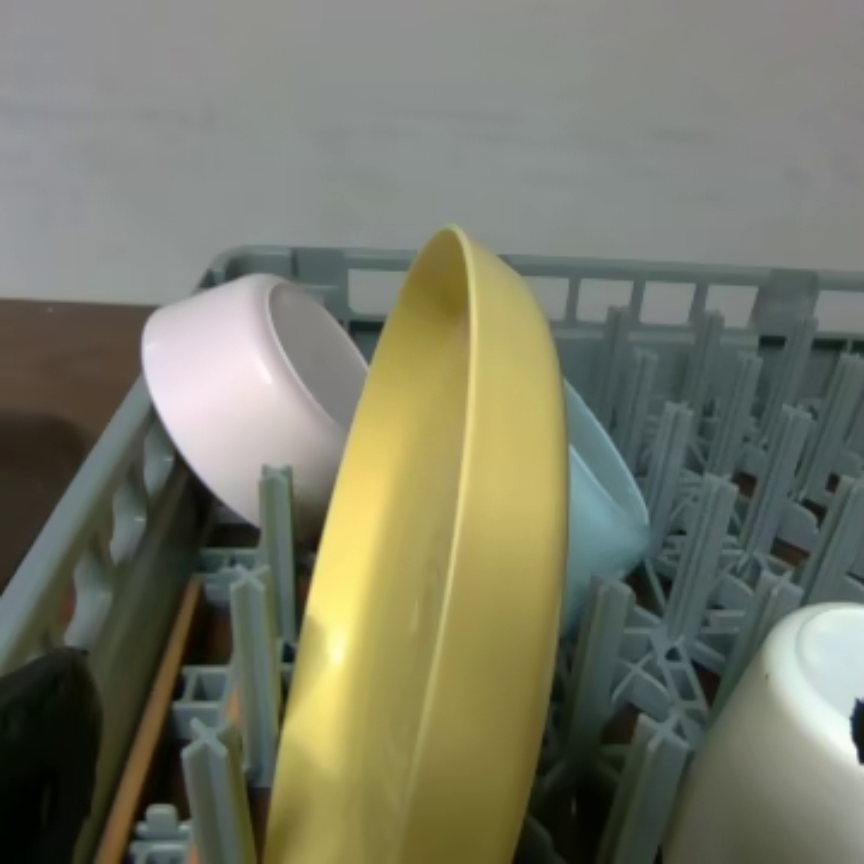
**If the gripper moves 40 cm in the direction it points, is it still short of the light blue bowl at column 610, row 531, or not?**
No

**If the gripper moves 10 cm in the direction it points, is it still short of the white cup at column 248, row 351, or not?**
Yes

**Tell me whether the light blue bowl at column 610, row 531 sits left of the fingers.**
No

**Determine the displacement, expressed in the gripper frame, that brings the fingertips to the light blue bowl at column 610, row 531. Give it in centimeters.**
You'd move 4.8 cm right, 7.1 cm down and 15.5 cm forward.

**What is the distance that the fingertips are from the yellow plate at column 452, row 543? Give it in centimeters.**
approx 2.1 cm

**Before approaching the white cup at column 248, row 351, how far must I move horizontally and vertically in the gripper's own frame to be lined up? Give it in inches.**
In the gripper's frame, pointing the fingers straight at the white cup at column 248, row 351 calls for a shift of 3.3 in left and 1.0 in down.

